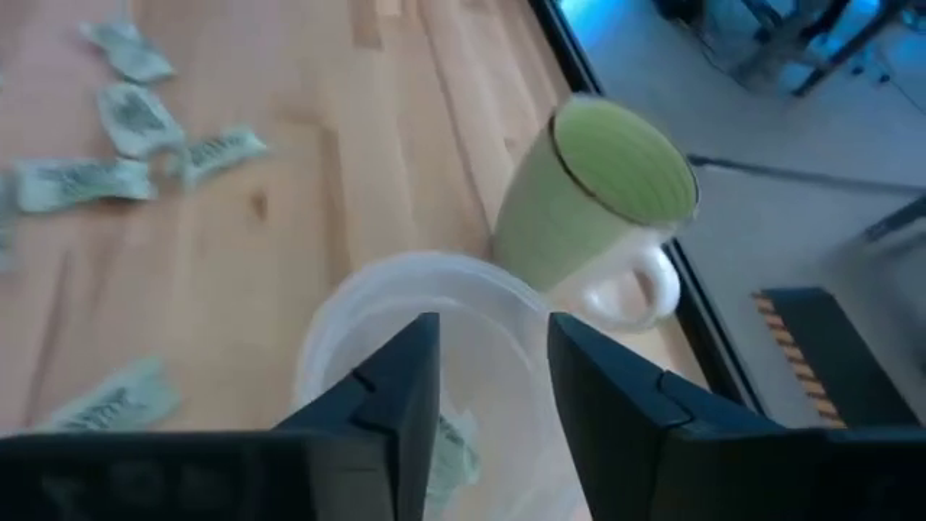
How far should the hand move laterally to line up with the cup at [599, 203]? It comes to 5.1 centimetres to the right.
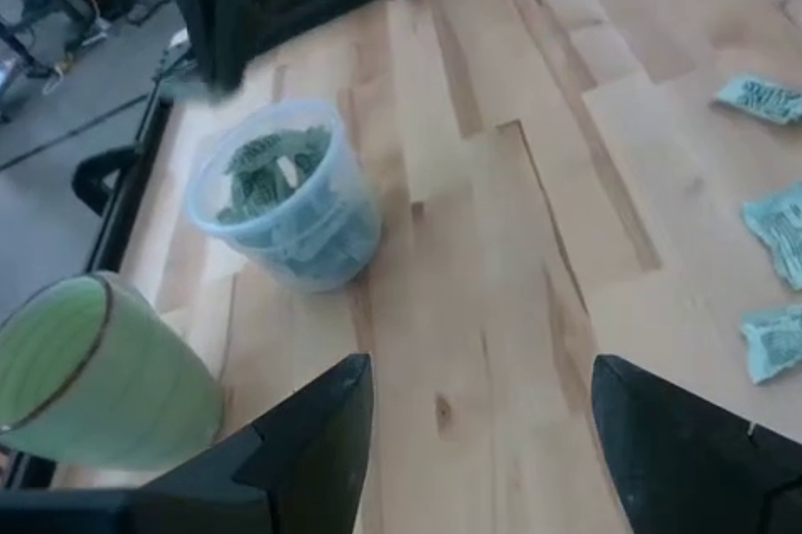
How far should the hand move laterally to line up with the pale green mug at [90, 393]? It comes to 16.6 centimetres to the left.
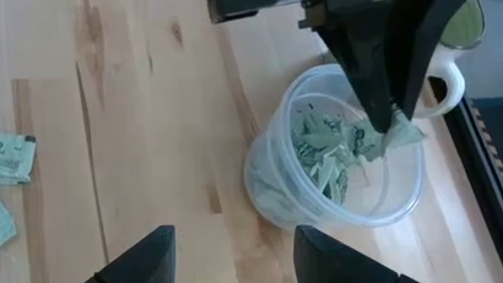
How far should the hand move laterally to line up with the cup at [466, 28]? It comes to 19.4 centimetres to the right.
